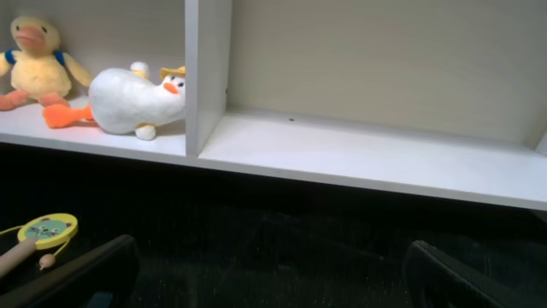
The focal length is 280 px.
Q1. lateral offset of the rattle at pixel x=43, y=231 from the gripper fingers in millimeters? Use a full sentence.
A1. Compared with the fingertips, the rattle at pixel x=43, y=231 sits off to the side by 257 millimeters to the left.

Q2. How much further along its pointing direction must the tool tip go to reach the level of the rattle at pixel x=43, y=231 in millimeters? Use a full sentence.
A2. In the pointing direction, the distance still to close between the jaws and the rattle at pixel x=43, y=231 is 154 millimeters.

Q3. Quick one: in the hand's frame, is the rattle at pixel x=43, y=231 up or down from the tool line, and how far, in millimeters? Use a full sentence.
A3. The gripper's vertical error to the rattle at pixel x=43, y=231, expressed in its own frame, is 145 millimeters down.

